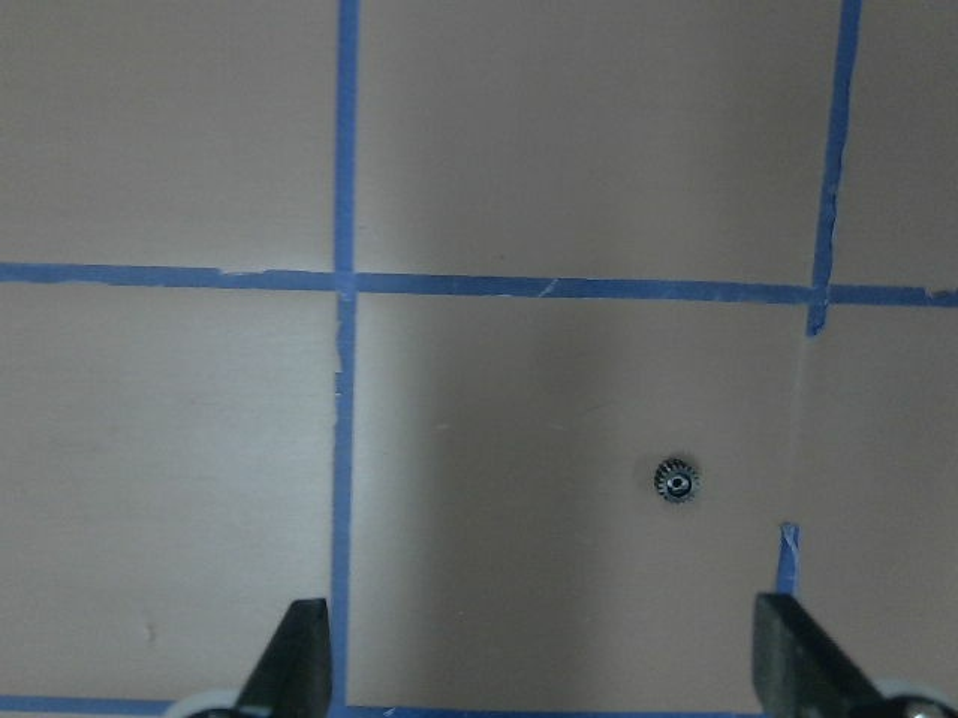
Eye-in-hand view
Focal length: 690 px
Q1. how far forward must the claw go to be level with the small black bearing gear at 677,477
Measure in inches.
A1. Moving straight along its axis, the tool tip reaches the level of the small black bearing gear at 677,477 after 8.2 in.

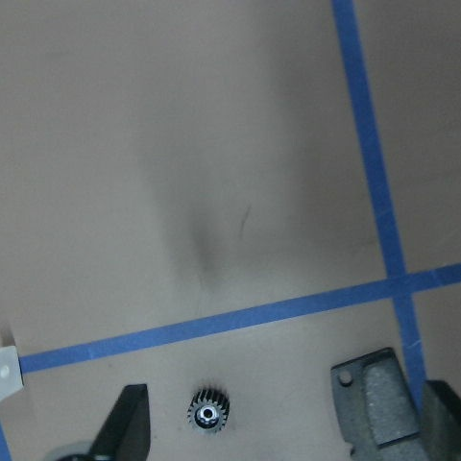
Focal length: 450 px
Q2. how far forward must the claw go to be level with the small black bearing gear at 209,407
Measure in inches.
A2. Moving straight along its axis, the tool tip reaches the level of the small black bearing gear at 209,407 after 3.0 in.

